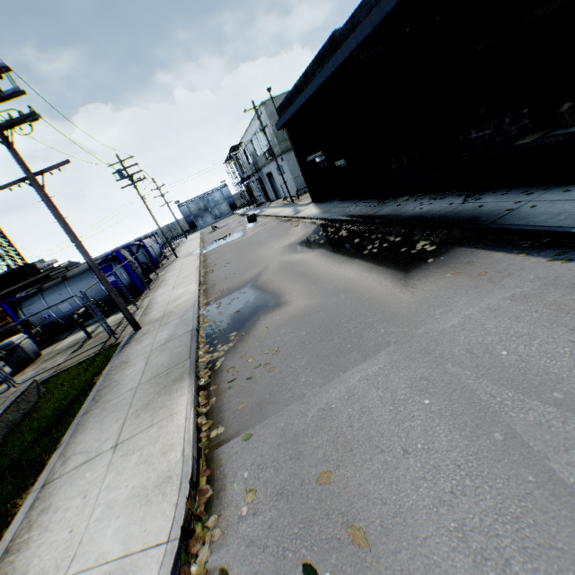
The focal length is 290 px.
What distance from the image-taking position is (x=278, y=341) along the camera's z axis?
6426 millimetres

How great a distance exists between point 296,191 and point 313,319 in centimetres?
2552

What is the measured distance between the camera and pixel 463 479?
2.75 metres

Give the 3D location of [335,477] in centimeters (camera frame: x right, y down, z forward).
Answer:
(54, 215, 326)

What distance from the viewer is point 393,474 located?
9.96 feet

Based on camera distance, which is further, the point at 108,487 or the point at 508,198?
the point at 508,198

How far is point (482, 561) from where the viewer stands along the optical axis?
223 centimetres

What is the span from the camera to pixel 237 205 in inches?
2542

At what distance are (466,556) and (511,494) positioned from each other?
665 mm

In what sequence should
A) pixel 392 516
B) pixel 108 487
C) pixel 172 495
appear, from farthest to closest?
1. pixel 108 487
2. pixel 172 495
3. pixel 392 516

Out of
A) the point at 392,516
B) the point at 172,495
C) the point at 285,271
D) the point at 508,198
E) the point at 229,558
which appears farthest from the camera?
the point at 285,271

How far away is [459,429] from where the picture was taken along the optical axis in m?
3.18

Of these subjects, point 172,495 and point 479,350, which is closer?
point 172,495

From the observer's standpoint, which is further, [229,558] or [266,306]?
[266,306]

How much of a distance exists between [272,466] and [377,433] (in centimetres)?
141

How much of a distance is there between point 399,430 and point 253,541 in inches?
78.2

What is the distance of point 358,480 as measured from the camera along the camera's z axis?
123 inches

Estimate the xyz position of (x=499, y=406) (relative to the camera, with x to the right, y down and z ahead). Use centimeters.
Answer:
(237, 133, 322)

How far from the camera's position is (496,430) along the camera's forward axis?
3.01 metres

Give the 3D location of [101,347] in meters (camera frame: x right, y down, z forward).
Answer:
(-7.12, 2.29, 11.04)

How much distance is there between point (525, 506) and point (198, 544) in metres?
3.26

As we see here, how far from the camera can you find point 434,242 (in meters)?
7.77

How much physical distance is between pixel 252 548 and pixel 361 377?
2478 millimetres
